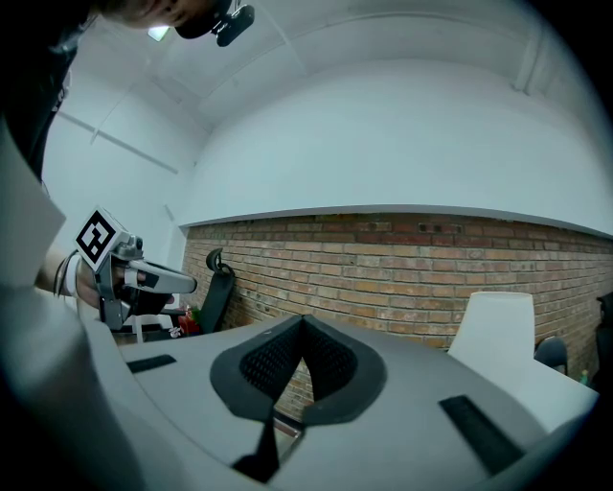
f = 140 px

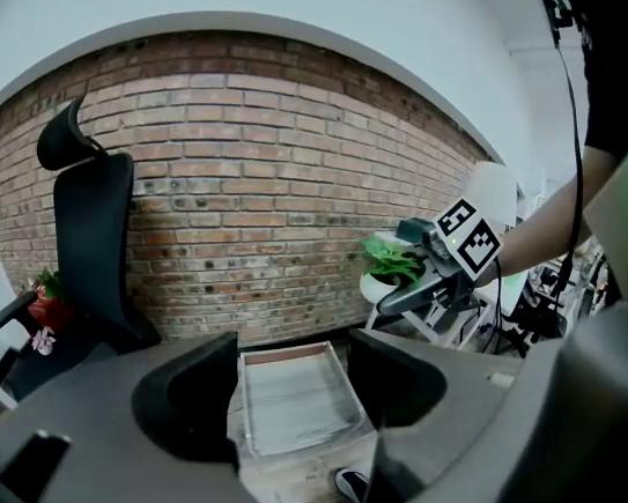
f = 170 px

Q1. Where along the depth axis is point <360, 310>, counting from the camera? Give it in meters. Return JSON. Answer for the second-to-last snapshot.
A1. {"result_m": 0.640}

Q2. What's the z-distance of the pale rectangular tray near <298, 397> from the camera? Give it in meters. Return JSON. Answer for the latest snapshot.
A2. {"result_m": 0.475}

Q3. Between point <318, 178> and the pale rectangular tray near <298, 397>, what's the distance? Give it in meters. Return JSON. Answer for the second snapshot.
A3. {"result_m": 0.770}

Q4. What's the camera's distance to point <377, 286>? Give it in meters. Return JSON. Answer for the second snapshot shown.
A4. {"result_m": 0.247}

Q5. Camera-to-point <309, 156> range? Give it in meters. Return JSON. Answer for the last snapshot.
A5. {"result_m": 0.592}

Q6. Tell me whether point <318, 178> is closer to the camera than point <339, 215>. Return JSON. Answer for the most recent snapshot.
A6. {"result": true}

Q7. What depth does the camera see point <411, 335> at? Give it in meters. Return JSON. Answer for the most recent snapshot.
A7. {"result_m": 1.222}

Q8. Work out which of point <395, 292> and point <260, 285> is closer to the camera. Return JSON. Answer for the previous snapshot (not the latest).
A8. {"result": "point <395, 292>"}

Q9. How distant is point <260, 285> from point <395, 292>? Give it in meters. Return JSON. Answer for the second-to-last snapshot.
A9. {"result_m": 0.789}

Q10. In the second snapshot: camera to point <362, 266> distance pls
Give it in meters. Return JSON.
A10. {"result_m": 0.933}

